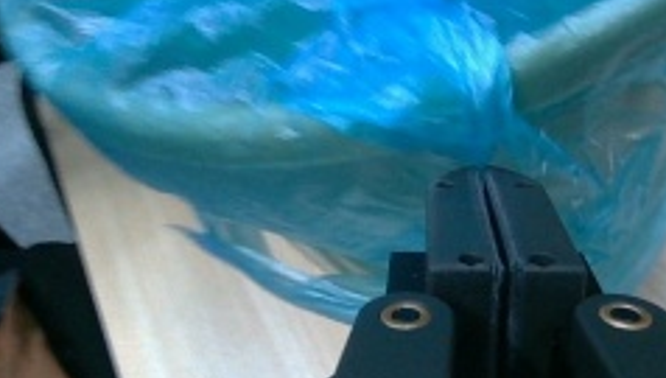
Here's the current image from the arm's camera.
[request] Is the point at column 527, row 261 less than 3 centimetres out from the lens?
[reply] No.
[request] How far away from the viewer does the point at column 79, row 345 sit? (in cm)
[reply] The camera is 39.0 centimetres from the point at column 79, row 345.
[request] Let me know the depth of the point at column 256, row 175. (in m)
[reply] It's 0.138 metres away.
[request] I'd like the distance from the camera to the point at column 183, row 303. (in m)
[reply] Depth: 0.351 metres.
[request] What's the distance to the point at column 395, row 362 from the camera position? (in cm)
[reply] 6.4 centimetres or so.
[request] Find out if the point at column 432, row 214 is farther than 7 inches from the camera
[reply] No.
